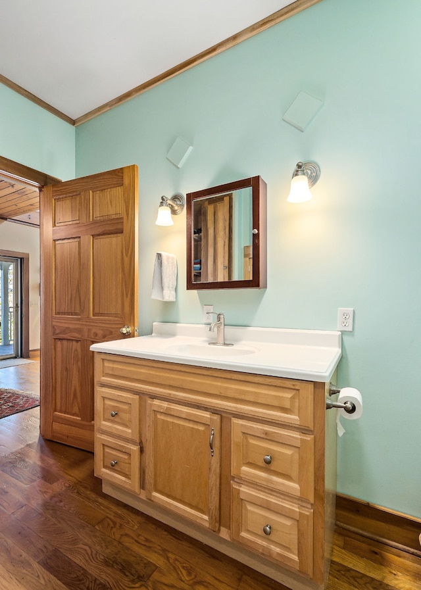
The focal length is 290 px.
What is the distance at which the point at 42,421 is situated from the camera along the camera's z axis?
2312 mm

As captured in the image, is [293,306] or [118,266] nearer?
[293,306]

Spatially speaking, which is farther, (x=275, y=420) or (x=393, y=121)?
(x=393, y=121)

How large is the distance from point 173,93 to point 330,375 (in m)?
2.08

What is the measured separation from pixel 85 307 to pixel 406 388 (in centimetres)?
198

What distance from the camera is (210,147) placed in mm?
1870

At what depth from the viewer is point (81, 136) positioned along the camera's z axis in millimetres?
2516

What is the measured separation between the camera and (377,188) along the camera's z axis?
4.61 feet

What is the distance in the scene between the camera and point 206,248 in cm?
182

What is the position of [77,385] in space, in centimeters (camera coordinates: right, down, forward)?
(-97, 66, 212)

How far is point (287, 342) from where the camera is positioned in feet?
5.19

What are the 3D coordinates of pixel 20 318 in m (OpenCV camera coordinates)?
(-3.56, 0.44, 5.45)

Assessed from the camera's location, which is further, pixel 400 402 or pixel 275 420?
pixel 400 402

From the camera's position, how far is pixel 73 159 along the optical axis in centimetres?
255

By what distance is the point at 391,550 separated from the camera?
126 cm

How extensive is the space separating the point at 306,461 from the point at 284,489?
5.6 inches

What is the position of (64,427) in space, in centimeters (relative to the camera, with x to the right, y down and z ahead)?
(-110, 99, 218)

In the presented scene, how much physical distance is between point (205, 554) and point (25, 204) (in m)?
4.59

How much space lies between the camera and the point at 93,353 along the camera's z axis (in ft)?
6.67

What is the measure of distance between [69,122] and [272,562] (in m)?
3.22

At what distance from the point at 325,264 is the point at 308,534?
3.78ft

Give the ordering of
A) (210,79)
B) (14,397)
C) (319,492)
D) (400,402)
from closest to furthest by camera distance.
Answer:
(319,492)
(400,402)
(210,79)
(14,397)

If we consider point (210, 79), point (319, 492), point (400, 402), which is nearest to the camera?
point (319, 492)
